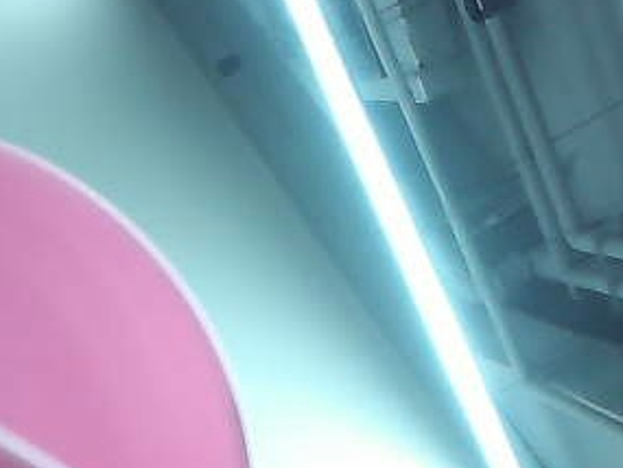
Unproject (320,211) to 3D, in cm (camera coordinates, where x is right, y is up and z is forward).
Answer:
(3.6, 9.7, 434.4)

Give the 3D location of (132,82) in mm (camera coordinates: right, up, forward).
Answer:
(-773, 656, 4317)

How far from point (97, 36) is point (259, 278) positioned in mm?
1276

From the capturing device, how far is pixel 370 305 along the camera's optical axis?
169.03 inches

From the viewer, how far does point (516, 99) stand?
3557 millimetres

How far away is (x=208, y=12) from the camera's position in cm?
452.6

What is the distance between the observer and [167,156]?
13.946 ft

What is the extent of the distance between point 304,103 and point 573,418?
1.694 meters

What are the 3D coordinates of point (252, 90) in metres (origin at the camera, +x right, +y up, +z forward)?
(-0.262, 0.625, 4.444)

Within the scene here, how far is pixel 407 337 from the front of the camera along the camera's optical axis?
4.221 m

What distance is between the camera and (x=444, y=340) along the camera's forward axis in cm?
395.9

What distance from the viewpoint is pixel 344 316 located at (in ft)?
13.886

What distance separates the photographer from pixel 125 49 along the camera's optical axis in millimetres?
4364

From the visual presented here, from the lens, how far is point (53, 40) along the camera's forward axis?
4.283 metres

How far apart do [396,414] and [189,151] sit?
141.8 cm
